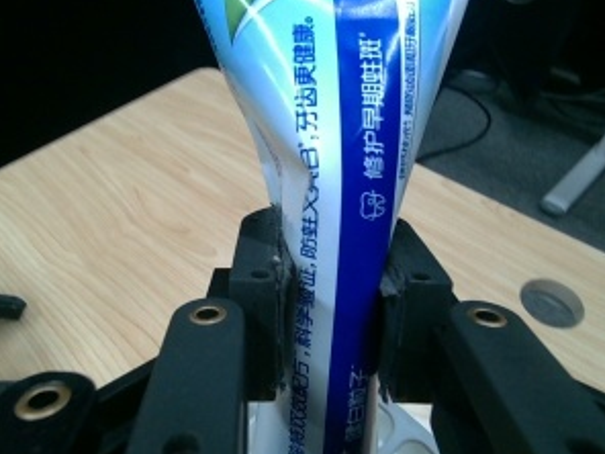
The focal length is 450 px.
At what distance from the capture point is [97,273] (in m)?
0.400

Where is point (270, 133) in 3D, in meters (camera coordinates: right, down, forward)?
(-0.006, -0.016, 0.077)

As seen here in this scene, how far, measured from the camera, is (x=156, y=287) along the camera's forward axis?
389 millimetres

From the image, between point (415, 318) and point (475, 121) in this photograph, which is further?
point (475, 121)

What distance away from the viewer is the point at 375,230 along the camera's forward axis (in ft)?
0.256

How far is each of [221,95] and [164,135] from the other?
10.9 cm

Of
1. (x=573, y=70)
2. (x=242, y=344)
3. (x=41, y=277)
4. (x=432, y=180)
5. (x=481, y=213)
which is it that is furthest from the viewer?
(x=573, y=70)

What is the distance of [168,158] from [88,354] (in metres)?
0.245

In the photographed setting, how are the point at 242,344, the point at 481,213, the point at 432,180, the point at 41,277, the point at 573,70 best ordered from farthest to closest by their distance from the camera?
1. the point at 573,70
2. the point at 432,180
3. the point at 481,213
4. the point at 41,277
5. the point at 242,344

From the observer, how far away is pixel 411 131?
0.247 ft

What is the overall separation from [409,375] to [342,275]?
22 mm

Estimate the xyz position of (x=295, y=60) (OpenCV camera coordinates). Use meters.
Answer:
(-0.001, -0.026, 0.070)

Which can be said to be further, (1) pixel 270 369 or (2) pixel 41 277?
(2) pixel 41 277

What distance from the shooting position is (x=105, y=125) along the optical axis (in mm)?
555

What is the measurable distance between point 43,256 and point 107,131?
0.649ft

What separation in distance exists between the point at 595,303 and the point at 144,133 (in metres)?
0.503

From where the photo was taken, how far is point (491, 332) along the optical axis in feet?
0.228

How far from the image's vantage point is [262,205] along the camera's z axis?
0.458m

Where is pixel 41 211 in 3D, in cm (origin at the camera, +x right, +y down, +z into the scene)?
(-27.3, -1.6, 45.4)

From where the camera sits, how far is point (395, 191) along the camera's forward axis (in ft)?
0.253

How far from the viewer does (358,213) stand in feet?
0.251

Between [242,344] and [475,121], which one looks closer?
[242,344]

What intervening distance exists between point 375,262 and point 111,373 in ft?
1.052
